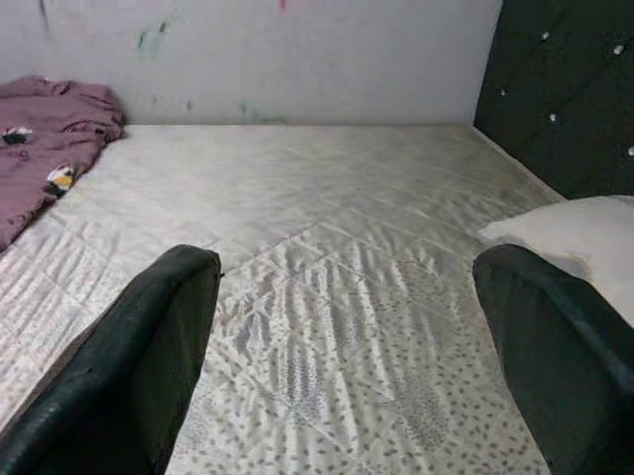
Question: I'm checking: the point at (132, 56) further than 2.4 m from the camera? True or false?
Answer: false

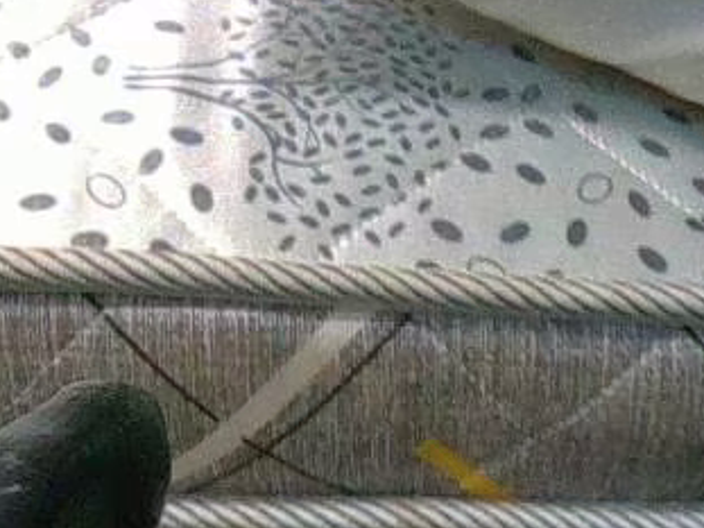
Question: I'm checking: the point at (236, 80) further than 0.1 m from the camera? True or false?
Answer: true

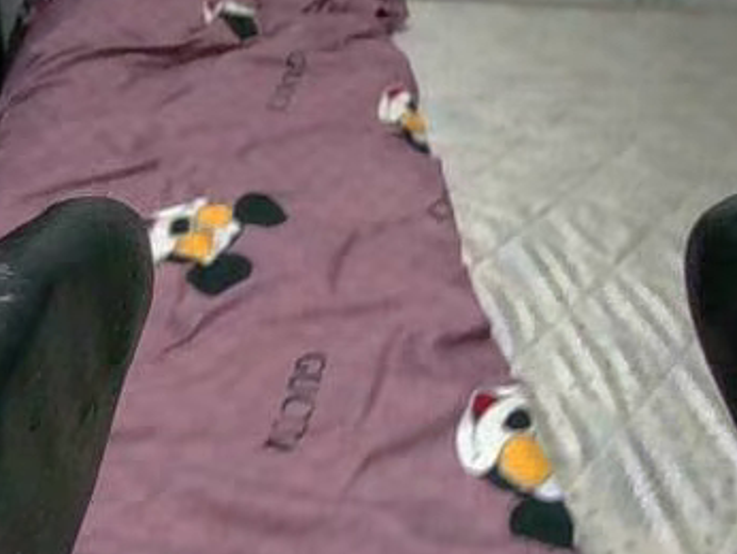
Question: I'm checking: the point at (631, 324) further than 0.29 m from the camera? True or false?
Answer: true

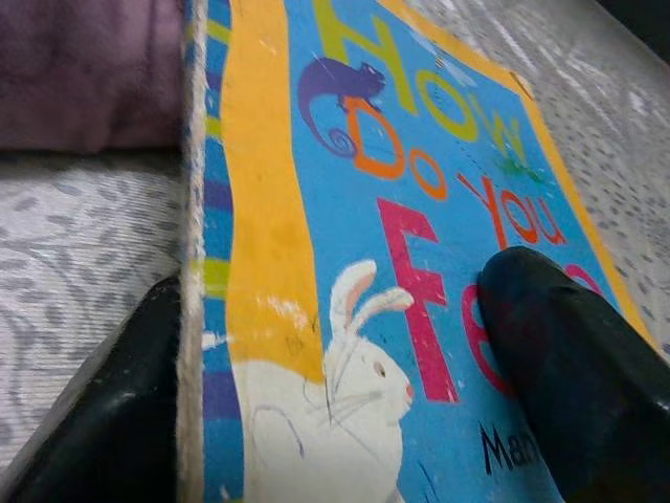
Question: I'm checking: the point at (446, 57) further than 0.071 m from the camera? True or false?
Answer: true

